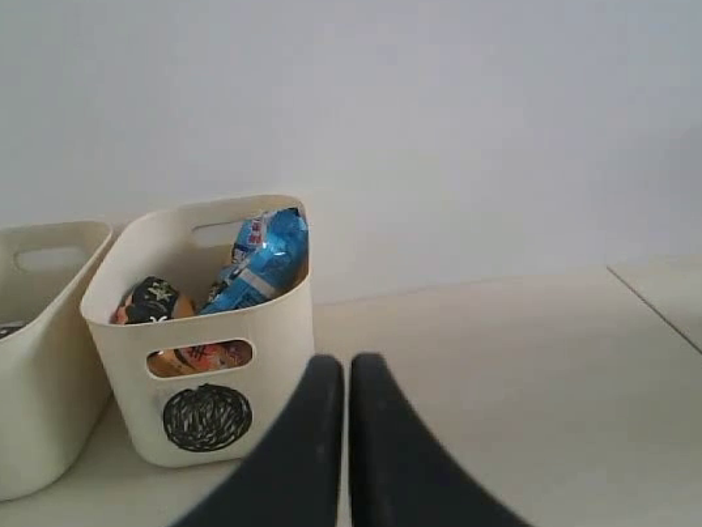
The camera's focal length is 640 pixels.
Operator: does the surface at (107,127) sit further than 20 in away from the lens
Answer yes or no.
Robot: Yes
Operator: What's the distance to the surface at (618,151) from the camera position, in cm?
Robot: Approx. 71.3 cm
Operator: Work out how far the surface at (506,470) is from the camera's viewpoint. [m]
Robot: Approx. 0.505 m
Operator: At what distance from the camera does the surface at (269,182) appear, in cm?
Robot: Approx. 69.6 cm
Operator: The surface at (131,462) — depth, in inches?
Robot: Approx. 21.9 in
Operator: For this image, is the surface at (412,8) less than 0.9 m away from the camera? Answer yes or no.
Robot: Yes
